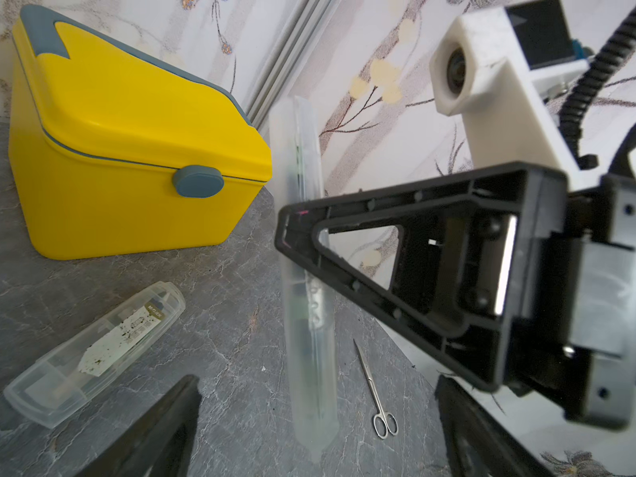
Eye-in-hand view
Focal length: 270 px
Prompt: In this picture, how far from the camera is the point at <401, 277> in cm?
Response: Its depth is about 12.3 cm.

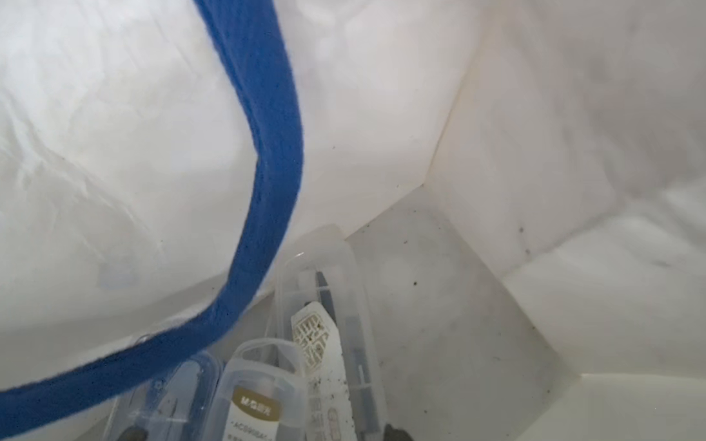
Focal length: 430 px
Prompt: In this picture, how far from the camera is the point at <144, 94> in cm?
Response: Its depth is about 10.7 cm.

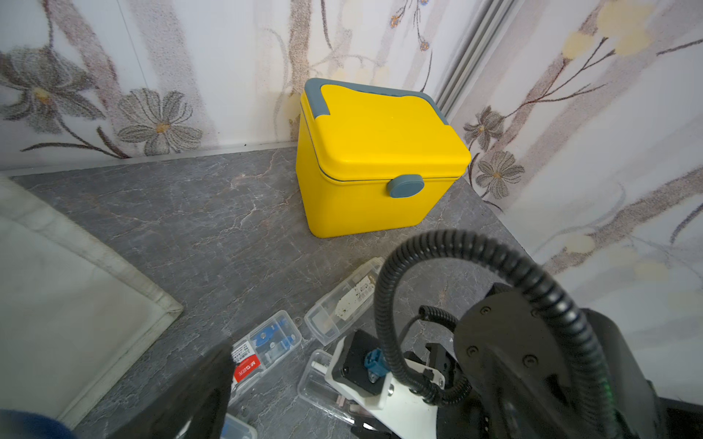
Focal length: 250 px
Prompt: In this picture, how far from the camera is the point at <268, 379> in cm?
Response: Its depth is about 24.9 cm.

